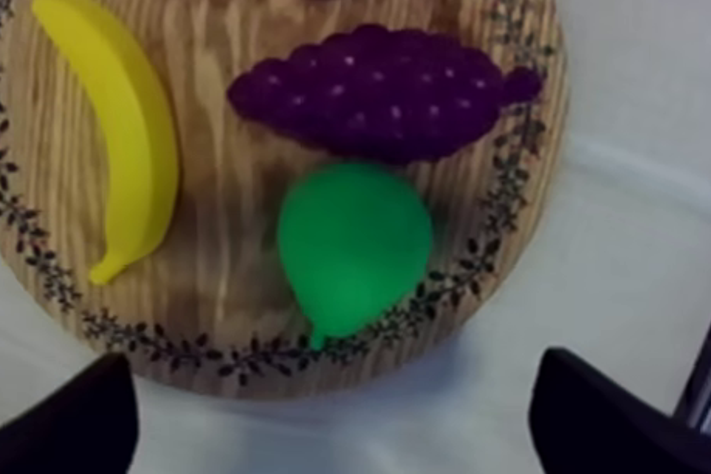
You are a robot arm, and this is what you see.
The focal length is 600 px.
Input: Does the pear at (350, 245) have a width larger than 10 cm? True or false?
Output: false
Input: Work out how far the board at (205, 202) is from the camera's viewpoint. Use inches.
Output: around 12.4 in
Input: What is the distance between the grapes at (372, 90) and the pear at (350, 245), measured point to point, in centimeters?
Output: around 6.6 cm
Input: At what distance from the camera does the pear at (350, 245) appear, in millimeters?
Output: around 256 mm
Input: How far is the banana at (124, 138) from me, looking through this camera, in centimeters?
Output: around 26.7 cm
